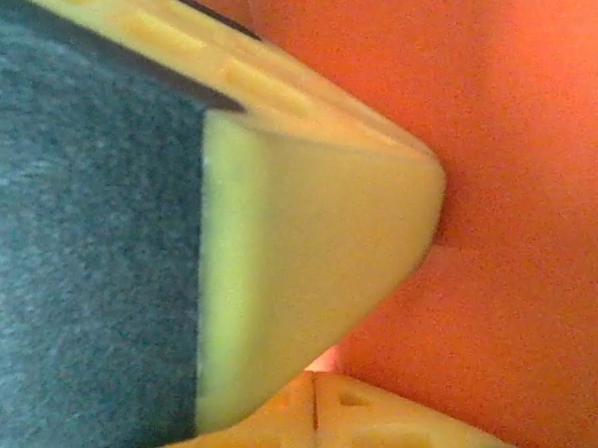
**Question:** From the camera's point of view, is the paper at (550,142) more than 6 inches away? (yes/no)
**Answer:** No

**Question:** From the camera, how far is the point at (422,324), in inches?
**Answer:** 3.1 inches

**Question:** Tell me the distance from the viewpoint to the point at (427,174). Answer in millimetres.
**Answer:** 64 millimetres

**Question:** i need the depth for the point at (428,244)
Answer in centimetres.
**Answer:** 7.2 centimetres

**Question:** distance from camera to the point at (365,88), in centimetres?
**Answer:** 7.9 centimetres

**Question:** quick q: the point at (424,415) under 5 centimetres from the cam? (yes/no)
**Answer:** No

